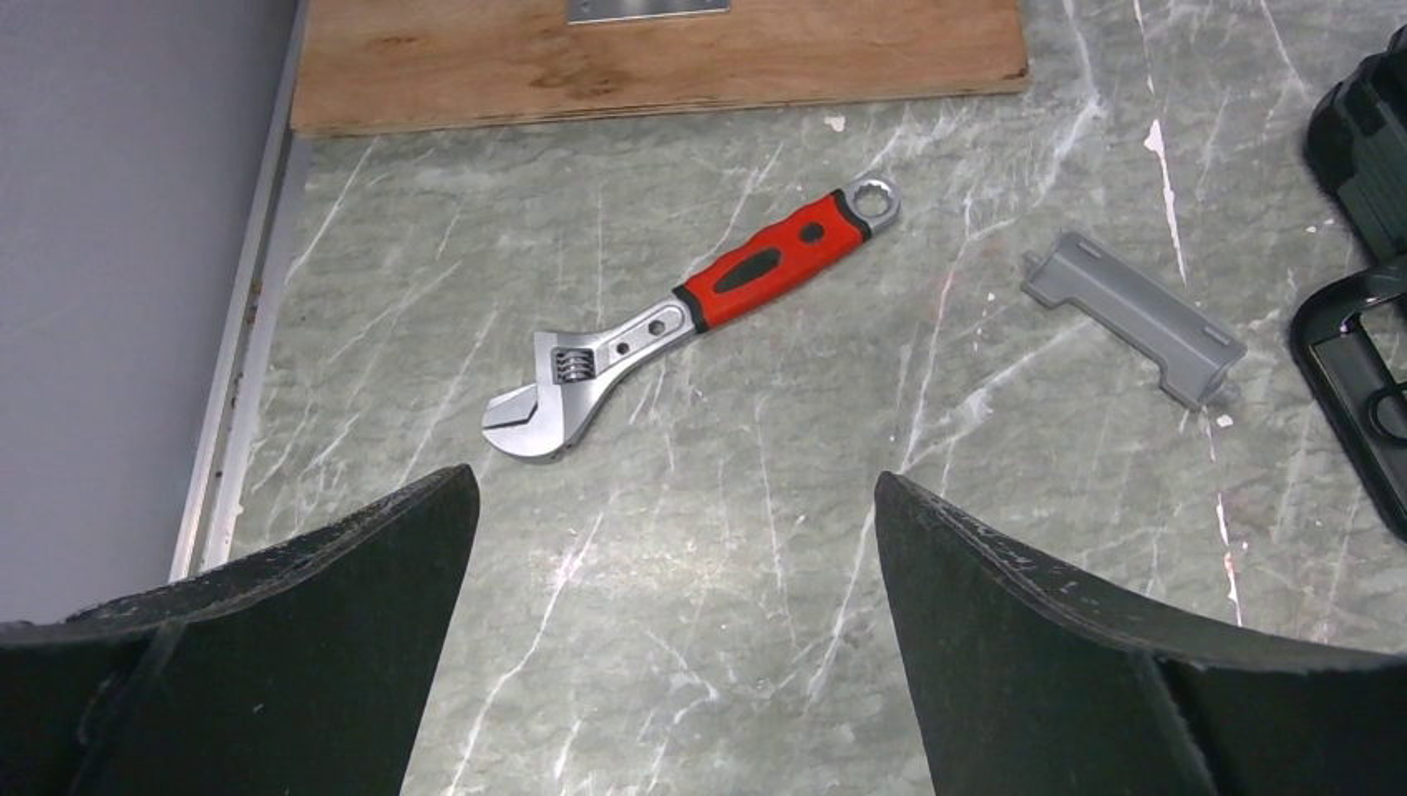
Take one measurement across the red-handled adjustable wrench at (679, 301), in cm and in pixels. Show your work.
Physical size ≈ 24.4 cm
Edges: (486, 438), (853, 180)
Size in the image = sqrt((853 - 486)^2 + (438 - 180)^2) = 449 px
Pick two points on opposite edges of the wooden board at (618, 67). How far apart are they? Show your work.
Physical size ≈ 43.8 cm
Edges: (301, 67), (1026, 67)
Size in the image = 1026 - 301 = 725 px
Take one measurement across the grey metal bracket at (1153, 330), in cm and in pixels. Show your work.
Physical size ≈ 10.4 cm
Edges: (1046, 255), (1223, 379)
Size in the image = sqrt((1223 - 1046)^2 + (379 - 255)^2) = 216 px
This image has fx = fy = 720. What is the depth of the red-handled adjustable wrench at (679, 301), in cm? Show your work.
Distance = focal length * physical size / size in the image = 720 * 24.4 / 449 = 39.1 cm
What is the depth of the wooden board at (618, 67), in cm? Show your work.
Distance = focal length * physical size / size in the image = 720 * 43.8 / 725 = 43.5 cm
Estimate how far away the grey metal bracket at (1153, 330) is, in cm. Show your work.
Distance = focal length * physical size / size in the image = 720 * 10.4 / 216 = 34.7 cm
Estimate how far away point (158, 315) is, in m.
0.40
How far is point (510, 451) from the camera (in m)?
0.37
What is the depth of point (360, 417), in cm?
39.2
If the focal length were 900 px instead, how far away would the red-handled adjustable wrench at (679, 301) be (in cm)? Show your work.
Distance = focal length * physical size / size in the image = 900 * 24.4 / 449 = 48.9 cm
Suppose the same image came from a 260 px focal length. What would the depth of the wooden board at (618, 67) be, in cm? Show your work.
Distance = focal length * physical size / size in the image = 260 * 43.8 / 725 = 15.7 cm
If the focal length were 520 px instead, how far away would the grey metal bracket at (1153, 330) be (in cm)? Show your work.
Distance = focal length * physical size / size in the image = 520 * 10.4 / 216 = 25.0 cm
